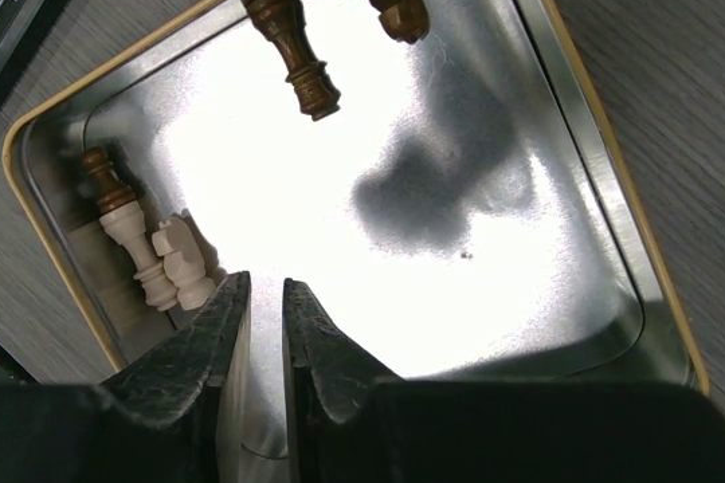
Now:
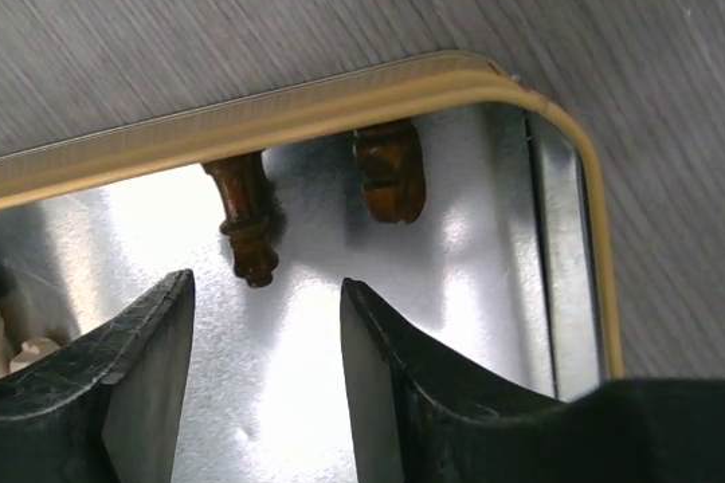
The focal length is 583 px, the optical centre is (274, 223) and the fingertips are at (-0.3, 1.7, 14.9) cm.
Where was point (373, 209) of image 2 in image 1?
[387, 29]
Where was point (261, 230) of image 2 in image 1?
[314, 70]
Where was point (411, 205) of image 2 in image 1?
[417, 21]
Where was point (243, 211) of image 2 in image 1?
[298, 60]
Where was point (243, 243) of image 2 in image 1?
[303, 84]
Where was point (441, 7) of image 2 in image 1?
out of view
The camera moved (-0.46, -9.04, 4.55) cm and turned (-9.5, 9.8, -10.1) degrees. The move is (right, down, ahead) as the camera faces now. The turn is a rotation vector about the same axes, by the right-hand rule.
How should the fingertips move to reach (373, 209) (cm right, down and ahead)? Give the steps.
In image 1: (387, 29)
Lens distortion: small
Without the rotation = (387, 29) rotated by (9.5, -9.8, 10.1) degrees = (333, -63)
Parallax in y = -63 - 209 = -272 px
Pixels from centre = -63 - 223 = -286 px
Depth = (focal length * move down - pixels from centre * move ahead) / parallax = (583 * (-9.04) - (-286) * 4.55) / (-272) = (-5270.32 - (-1301.3)) / (-272) = -3969.02 / (-272) = 14.6 cm
Right of the camera = (x - centre x) * depth / focal length = (373 - 274) * 14.6 / 583 = 2.5 cm
Down from the camera = (y - centre y) * depth / focal length = (209 - 223) * 14.6 / 583 = -0.4 cm
Offset = (right, down, depth) - fingertips = (2.5, -0.4, 14.6) - (-0.3, 1.7, 14.9) = (2.8, -2.1, -0.3) cm
Would closing now pinch that exact spot? maybe
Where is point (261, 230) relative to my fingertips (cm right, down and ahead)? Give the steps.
In image 1: (314, 70)
Lens distortion: small
Without the rotation = (314, 70) rotated by (9.5, -9.8, 10.1) degrees = (250, -37)
Parallax in y = -37 - 230 = -267 px
Pixels from centre = -37 - 223 = -260 px
Depth = (focal length * move down - pixels from centre * move ahead) / parallax = (583 * (-9.04) - (-260) * 4.55) / (-267) = (-5270.32 - (-1183)) / (-267) = -4087.32 / (-267) = 15.3 cm
Right of the camera = (x - centre x) * depth / focal length = (261 - 274) * 15.3 / 583 = -0.3 cm
Down from the camera = (y - centre y) * depth / focal length = (230 - 223) * 15.3 / 583 = 0.2 cm
Offset = (right, down, depth) - fingertips = (-0.3, 0.2, 15.3) - (-0.3, 1.7, 14.9) = (0.0, -1.5, 0.4) cm
Would closing now pinch that exact spot? maybe
